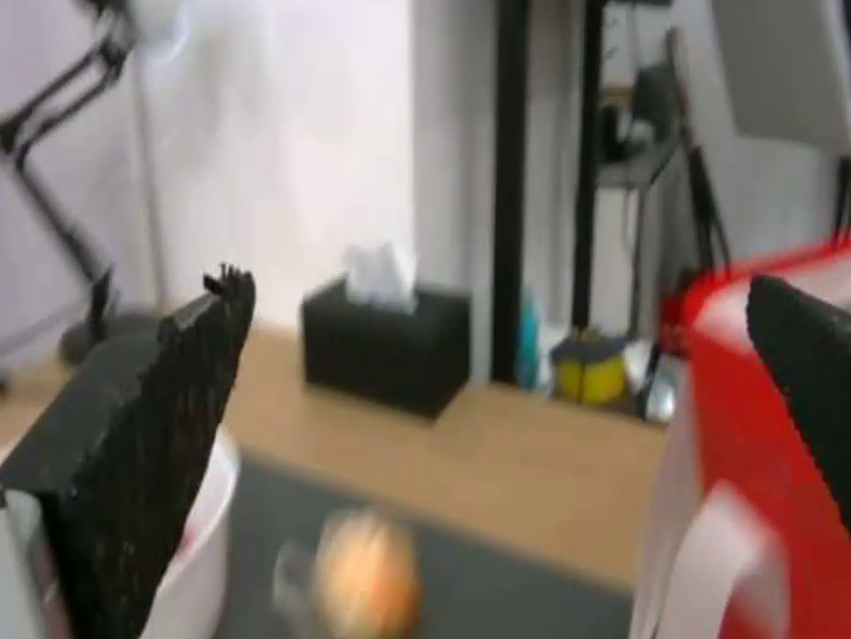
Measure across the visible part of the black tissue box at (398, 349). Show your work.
Actual size ~ 22.5 cm
Edge pixels: (303, 341), (469, 356)
Size in the image = sqrt((469 - 303)**2 + (356 - 341)**2) = 167 px
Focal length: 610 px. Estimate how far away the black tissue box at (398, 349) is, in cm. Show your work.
Distance = focal length * actual size / size in the image = 610 * 22.5 / 167 = 82.2 cm
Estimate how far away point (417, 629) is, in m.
0.49
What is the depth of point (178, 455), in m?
0.09
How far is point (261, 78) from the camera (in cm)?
92.6
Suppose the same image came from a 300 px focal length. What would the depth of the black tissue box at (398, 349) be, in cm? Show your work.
Distance = focal length * actual size / size in the image = 300 * 22.5 / 167 = 40.4 cm
